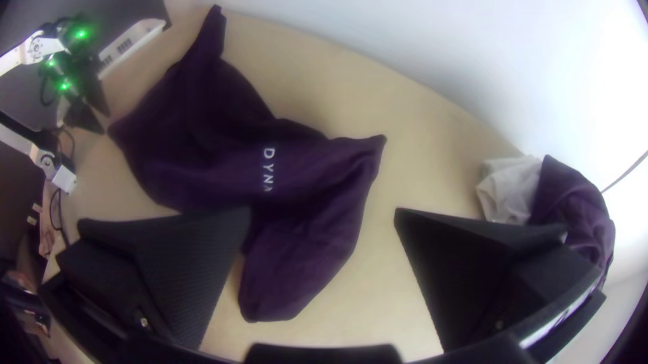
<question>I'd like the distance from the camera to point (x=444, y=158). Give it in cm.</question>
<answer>35.3 cm</answer>
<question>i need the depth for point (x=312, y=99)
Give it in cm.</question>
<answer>40.5 cm</answer>
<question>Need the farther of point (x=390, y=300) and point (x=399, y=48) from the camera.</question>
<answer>Point (x=399, y=48)</answer>
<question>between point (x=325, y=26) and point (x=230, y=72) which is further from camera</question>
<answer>Point (x=325, y=26)</answer>
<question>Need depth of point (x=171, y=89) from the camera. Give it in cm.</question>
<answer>41.4 cm</answer>
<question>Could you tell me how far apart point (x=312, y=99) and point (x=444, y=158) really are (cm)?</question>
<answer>25.2 cm</answer>
